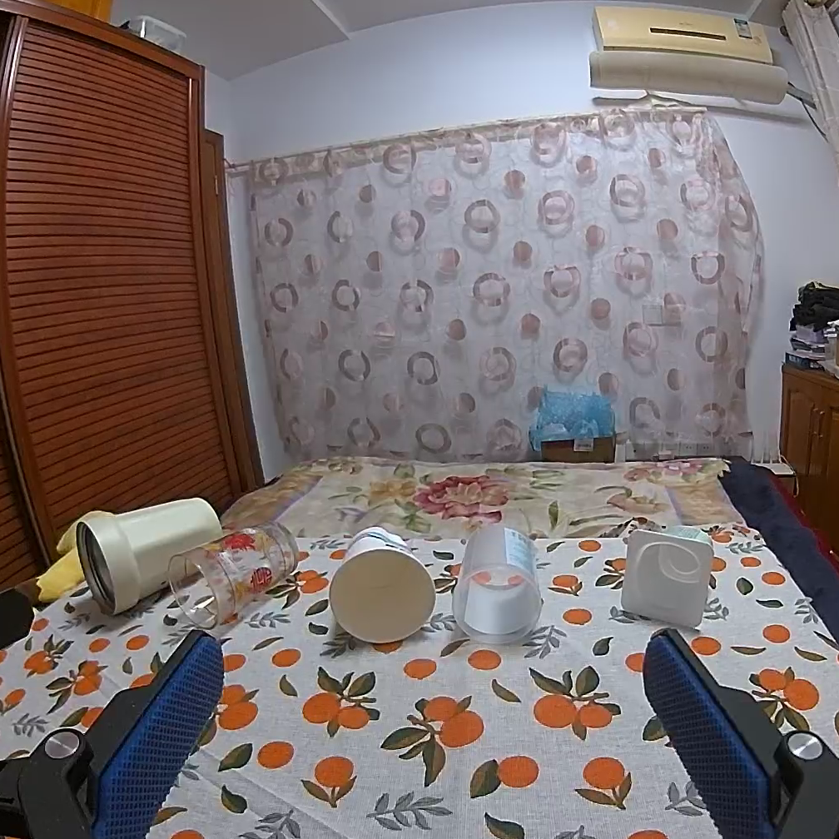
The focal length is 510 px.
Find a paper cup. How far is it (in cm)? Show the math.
Location: (383, 594)
Edge pixels: (339, 566), (430, 615)
Size in pixels = sqrt((430 - 339)^2 + (615 - 566)^2) = 103 px
Physical size: about 7.1 cm
Distance from the camera = focal length * physical size / size in pixels = 510 * 7.1 / 103 = 35.2 cm
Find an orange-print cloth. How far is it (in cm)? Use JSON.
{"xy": [438, 820], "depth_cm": 20.3}
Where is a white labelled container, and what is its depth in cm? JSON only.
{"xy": [669, 564], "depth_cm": 32.0}
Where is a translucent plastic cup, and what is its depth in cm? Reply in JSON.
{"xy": [216, 579], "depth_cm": 36.0}
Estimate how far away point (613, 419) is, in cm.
201.4
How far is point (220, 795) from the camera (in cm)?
21.8
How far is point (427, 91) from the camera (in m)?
1.790
